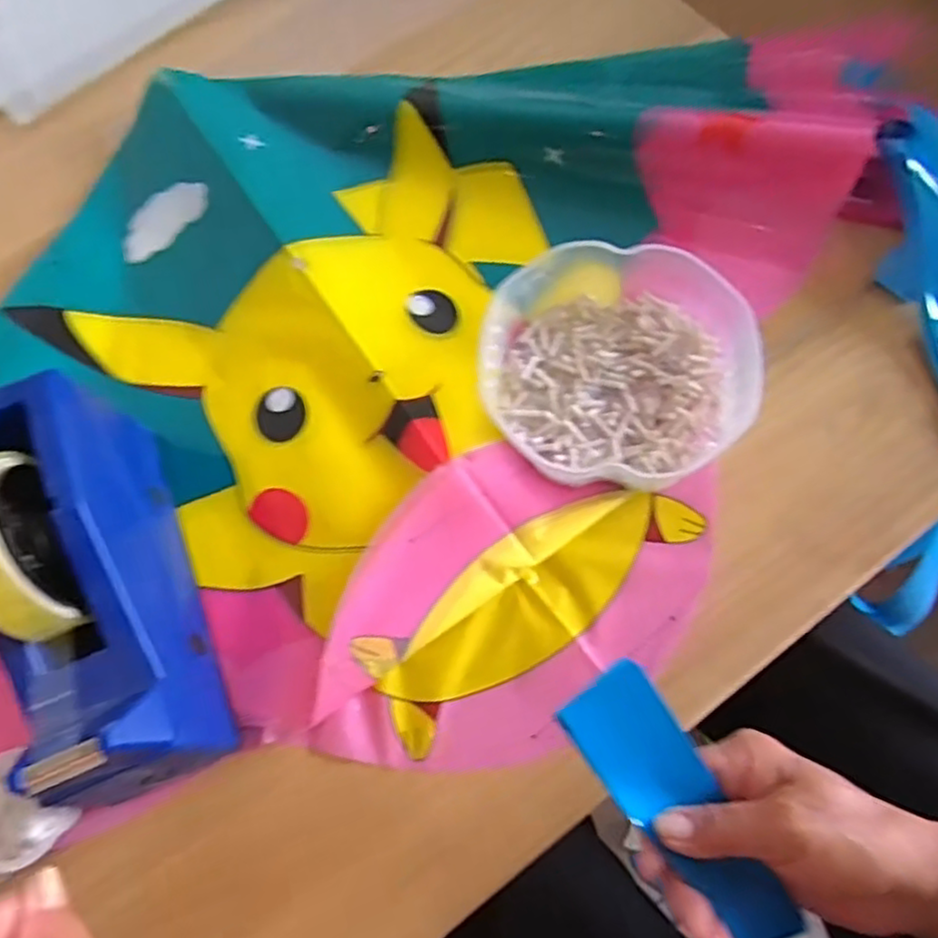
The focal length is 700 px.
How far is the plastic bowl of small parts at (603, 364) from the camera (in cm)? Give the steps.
Endpoints: (476, 368), (764, 368)
True span ~ 17.0 cm
Apparent span = 764 - 476 = 288 px
Depth = focal length * true span / apparent span = 700 * 17.0 / 288 = 41.3 cm
